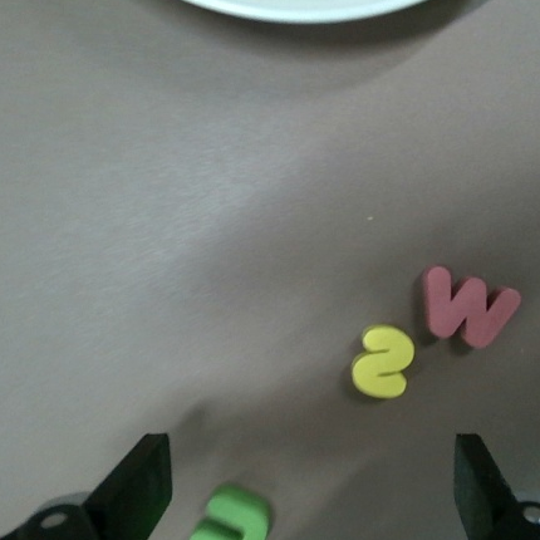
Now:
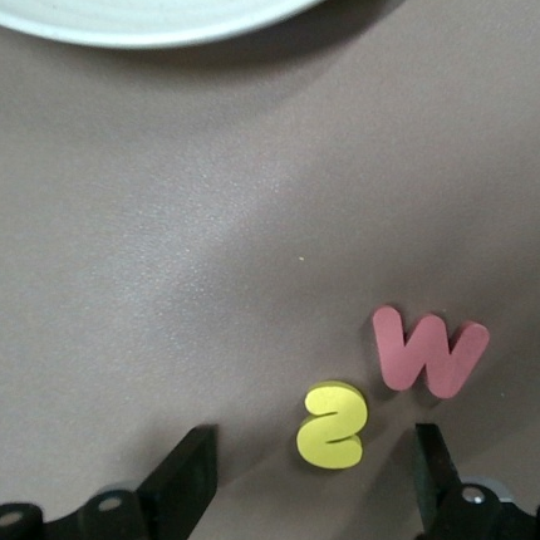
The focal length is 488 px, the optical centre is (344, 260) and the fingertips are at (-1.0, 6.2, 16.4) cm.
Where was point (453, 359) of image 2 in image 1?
[489, 316]
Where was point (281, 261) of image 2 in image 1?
[351, 219]
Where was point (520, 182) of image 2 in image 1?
out of view
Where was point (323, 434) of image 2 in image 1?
[376, 367]
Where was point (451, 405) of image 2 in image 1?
[481, 354]
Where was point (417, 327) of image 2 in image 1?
[462, 286]
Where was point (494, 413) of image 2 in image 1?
[515, 365]
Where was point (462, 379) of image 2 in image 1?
[494, 334]
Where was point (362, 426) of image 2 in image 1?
[408, 363]
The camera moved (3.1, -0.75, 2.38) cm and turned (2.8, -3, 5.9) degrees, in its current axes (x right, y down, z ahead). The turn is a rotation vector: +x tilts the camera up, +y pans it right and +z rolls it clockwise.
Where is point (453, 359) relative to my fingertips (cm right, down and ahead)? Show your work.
Match in image 1: (489, 316)
Lens distortion: small
With the camera's turn undone = (489, 316) rotated by (-2.8, 3, -5.9) degrees = (525, 325)
Shift in x = 525 - 453 = 72 px
Pixels from centre = 525 - 344 = 181 px
Depth = (focal length * move right - pixels from centre * move ahead) / shift = (488 * 3.1 - 181 * 2.38) / 72 = (1512.8 - 430.78) / 72 = 1082.02 / 72 = 15.0 cm
Right of the camera = (x - centre x) * depth / focal length = (453 - 344) * 15.0 / 488 = 3.4 cm
Down from the camera = (y - centre y) * depth / focal length = (359 - 260) * 15.0 / 488 = 3.0 cm
From the fingertips = (right, down, depth) - fingertips = (3.4, 3.0, 15.0) - (-1.0, 6.2, 16.4) = (4.4, -3.2, -1.4) cm
Between the fingers? no
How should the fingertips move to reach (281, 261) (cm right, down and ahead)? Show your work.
Match in image 1: (351, 219)
Lens distortion: small
With the camera's turn undone = (351, 219) rotated by (-2.8, 3, -5.9) degrees = (373, 241)
Shift in x = 373 - 281 = 92 px
Pixels from centre = 373 - 344 = 29 px
Depth = (focal length * move right - pixels from centre * move ahead) / shift = (488 * 3.1 - 29 * 2.38) / 92 = (1512.8 - 69.02) / 92 = 1443.78 / 92 = 15.7 cm
Right of the camera = (x - centre x) * depth / focal length = (281 - 344) * 15.7 / 488 = -2.0 cm
Down from the camera = (y - centre y) * depth / focal length = (261 - 260) * 15.7 / 488 = 0.0 cm
From the fingertips = (right, down, depth) - fingertips = (-2.0, 0.0, 15.7) - (-1.0, 6.2, 16.4) = (-1.0, -6.2, -0.7) cm
Between the fingers? no
